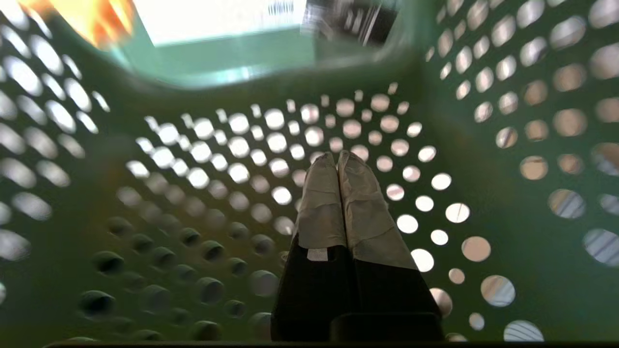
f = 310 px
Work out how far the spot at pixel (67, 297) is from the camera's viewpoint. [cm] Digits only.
20.7

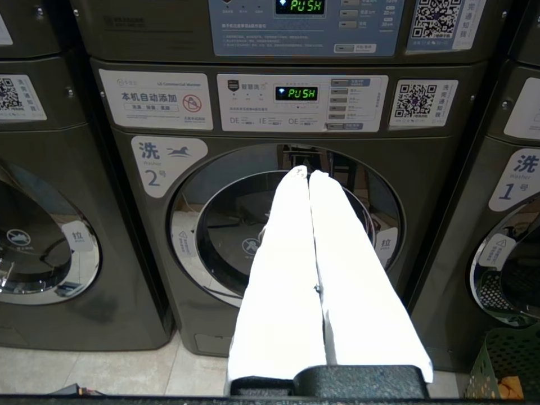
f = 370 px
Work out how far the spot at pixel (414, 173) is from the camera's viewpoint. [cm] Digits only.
73.2

